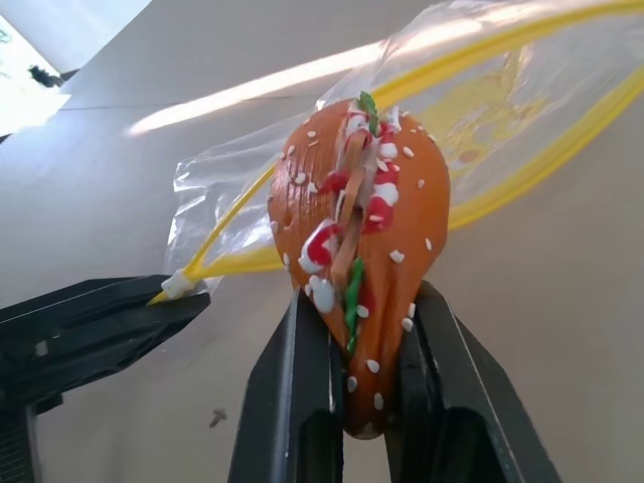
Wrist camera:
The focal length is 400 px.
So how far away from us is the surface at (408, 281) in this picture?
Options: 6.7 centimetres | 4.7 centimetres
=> 6.7 centimetres
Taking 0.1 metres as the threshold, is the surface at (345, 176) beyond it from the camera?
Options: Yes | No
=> No
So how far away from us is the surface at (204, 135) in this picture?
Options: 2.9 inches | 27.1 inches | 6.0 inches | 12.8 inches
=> 12.8 inches
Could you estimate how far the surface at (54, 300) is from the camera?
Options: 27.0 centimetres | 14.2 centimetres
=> 14.2 centimetres
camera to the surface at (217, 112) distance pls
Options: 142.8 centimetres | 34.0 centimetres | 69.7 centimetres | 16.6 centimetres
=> 34.0 centimetres
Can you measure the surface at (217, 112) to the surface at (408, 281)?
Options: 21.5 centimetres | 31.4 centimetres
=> 31.4 centimetres
